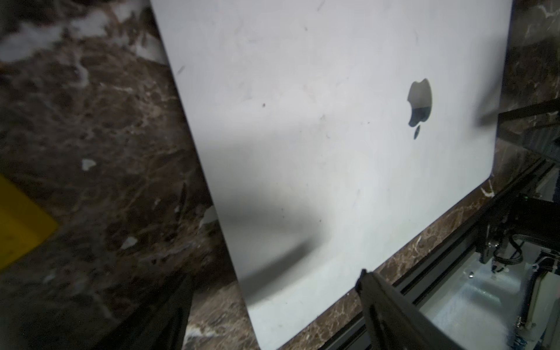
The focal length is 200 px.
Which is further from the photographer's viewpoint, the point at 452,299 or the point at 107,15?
the point at 452,299

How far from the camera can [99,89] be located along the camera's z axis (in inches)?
2.76

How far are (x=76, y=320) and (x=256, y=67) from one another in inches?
4.80

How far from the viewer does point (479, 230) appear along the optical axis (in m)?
0.272

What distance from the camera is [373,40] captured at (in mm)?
112

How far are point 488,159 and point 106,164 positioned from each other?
1.224 ft

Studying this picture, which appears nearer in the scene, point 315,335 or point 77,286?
point 77,286

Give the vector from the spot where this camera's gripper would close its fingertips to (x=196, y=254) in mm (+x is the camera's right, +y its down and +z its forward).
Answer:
(-38, -12, 1)

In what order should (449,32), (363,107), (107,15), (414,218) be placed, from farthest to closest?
(414,218) → (449,32) → (363,107) → (107,15)

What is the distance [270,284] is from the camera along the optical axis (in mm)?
119

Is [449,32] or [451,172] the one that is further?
[451,172]

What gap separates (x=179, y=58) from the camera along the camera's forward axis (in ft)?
0.252

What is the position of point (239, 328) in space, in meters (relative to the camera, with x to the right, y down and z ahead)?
(-0.021, 0.088, 0.116)

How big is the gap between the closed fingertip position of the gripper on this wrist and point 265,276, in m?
0.024

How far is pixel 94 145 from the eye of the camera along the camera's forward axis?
2.83 inches

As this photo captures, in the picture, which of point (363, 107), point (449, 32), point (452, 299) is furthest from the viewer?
point (452, 299)

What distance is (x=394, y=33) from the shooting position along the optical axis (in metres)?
0.119

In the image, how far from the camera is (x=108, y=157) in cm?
7.4

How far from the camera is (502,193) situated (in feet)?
0.968

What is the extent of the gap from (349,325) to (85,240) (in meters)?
0.191

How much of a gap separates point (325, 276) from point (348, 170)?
0.073 meters

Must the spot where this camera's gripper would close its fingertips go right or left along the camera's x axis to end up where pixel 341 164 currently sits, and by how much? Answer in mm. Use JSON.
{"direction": "right", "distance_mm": 40}

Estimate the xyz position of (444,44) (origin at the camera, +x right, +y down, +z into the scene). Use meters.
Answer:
(0.126, -0.087, 0.145)

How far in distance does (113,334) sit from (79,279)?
3.2cm

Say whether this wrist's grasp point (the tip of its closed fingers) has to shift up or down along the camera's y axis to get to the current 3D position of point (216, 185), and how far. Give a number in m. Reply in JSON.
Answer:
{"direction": "up", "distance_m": 0.044}

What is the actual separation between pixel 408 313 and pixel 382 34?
13.0cm

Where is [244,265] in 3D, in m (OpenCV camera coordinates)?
(-0.017, 0.050, 0.109)
